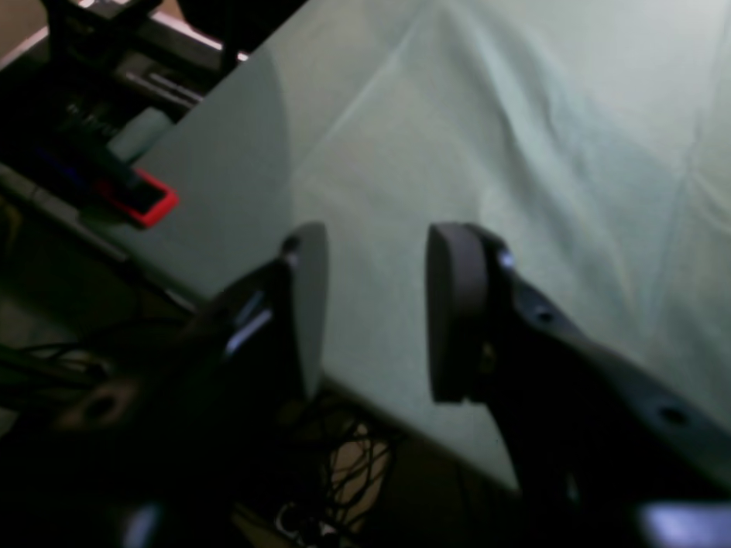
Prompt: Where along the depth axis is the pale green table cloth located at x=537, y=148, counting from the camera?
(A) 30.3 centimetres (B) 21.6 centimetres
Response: A

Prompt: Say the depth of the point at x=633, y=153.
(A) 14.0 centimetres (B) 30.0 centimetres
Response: B

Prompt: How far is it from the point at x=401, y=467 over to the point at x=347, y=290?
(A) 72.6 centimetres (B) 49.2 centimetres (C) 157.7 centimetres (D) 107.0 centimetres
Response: A

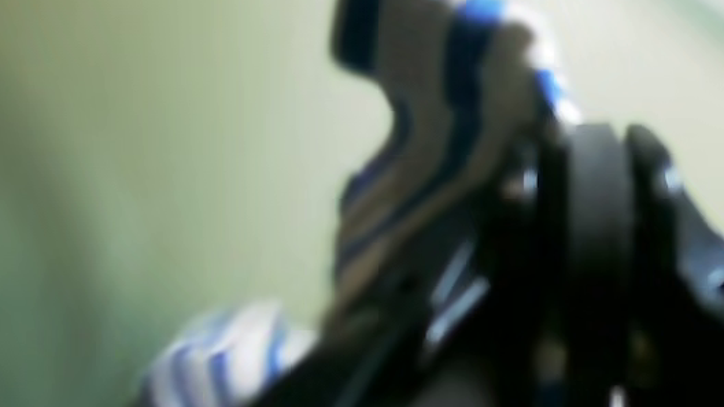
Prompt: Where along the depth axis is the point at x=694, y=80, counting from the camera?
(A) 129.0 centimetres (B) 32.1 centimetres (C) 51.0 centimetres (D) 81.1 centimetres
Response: C

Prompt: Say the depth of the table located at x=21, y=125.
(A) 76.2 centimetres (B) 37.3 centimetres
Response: B

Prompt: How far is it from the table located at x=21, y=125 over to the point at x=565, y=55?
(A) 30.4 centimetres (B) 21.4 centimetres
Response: A

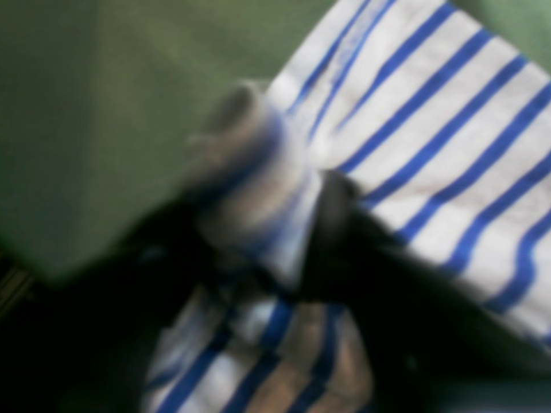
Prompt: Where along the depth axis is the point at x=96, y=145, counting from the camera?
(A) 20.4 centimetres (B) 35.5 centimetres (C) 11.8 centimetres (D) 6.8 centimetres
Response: C

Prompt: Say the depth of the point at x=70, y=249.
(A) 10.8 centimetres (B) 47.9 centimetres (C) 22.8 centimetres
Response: A

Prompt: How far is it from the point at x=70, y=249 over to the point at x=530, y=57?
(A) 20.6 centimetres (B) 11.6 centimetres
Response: A

